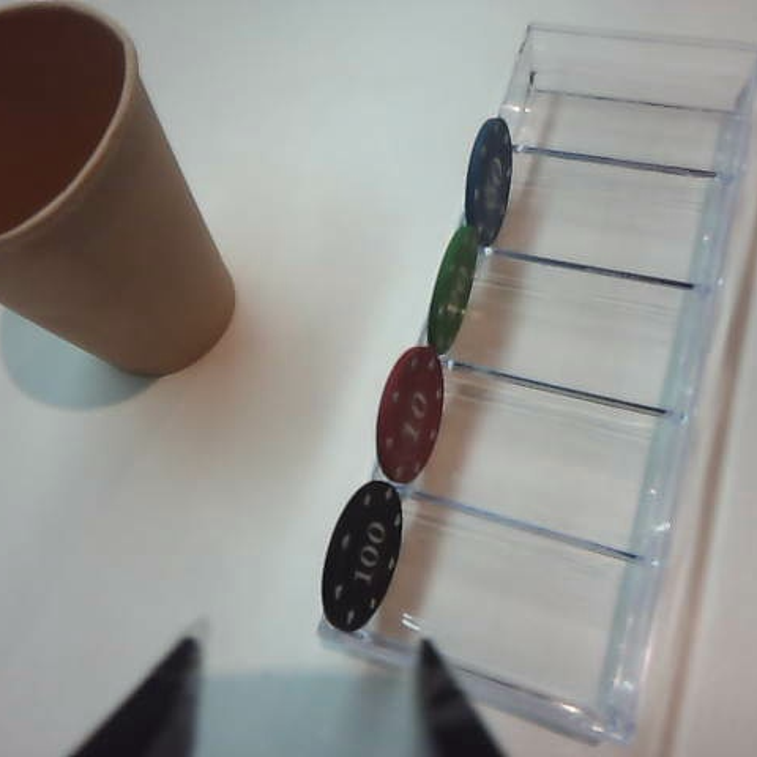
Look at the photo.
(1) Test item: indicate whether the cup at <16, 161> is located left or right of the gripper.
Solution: left
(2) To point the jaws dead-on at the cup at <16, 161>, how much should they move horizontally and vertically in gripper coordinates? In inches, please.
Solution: 3.8 inches left, 1.3 inches up
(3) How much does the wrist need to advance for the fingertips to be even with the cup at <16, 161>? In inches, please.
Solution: 5.9 inches
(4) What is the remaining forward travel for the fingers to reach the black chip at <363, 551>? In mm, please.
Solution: 71 millimetres
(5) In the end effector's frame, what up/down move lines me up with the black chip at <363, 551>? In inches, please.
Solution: 1.7 inches down
